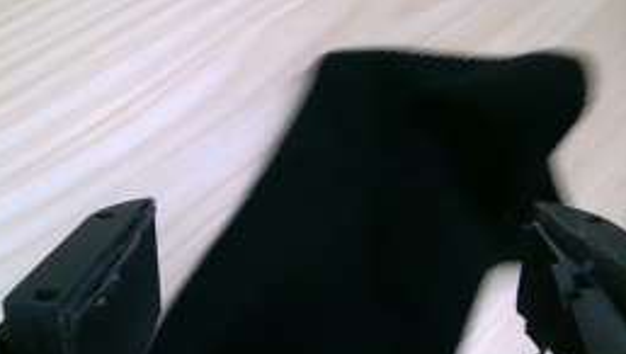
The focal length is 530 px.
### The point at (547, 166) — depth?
Roughly 0.205 meters.

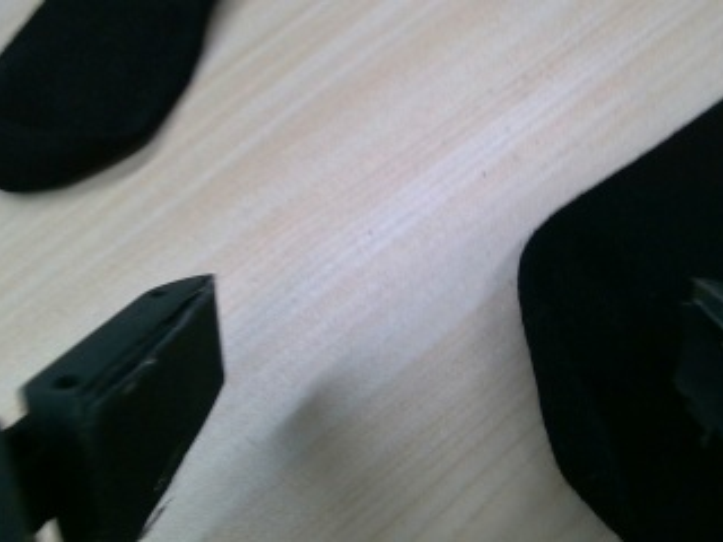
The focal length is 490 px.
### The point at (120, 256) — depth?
Roughly 0.145 meters.

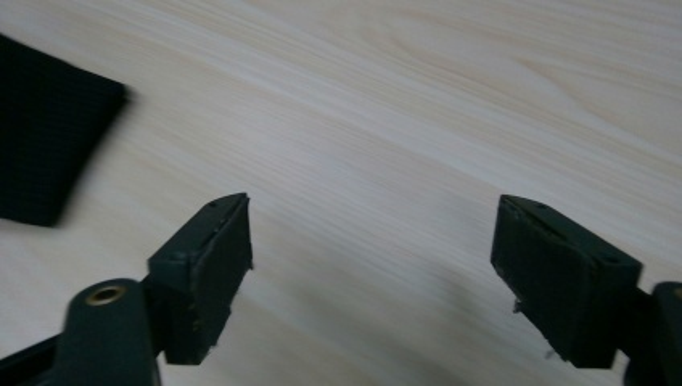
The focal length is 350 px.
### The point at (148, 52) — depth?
Roughly 0.180 meters.

